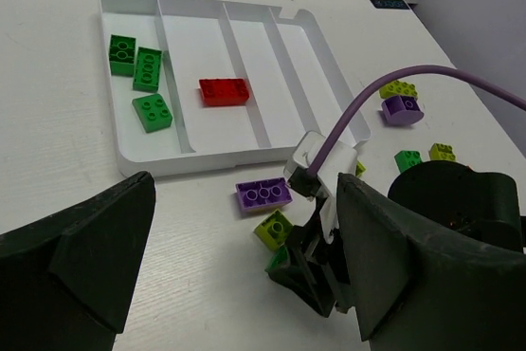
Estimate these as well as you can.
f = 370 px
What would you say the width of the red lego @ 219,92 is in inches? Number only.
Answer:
1.4
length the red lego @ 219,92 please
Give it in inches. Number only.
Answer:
2.5
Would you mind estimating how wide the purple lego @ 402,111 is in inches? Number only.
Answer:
2.2
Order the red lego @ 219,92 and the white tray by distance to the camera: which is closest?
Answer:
red lego
